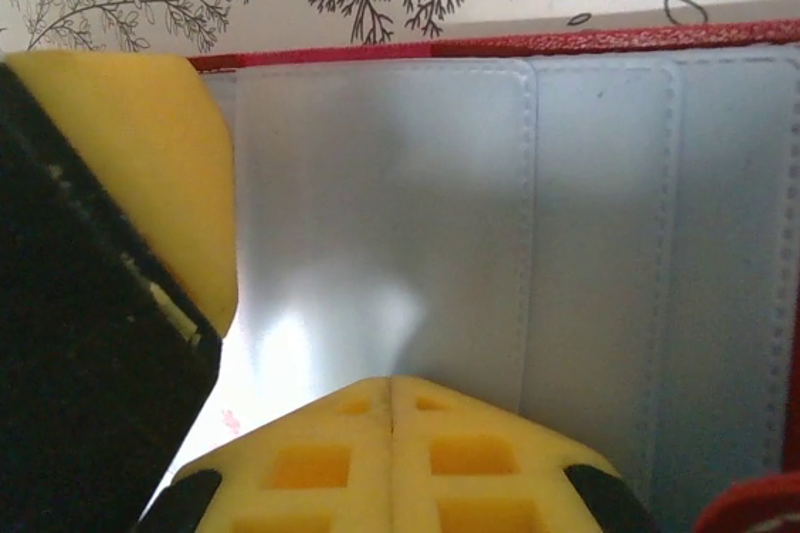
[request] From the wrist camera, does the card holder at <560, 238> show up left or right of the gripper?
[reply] right
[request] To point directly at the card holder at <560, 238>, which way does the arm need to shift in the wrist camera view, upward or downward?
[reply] up
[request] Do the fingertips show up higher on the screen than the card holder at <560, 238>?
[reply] no
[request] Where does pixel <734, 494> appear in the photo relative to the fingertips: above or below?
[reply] below
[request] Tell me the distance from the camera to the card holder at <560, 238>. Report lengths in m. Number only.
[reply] 0.077
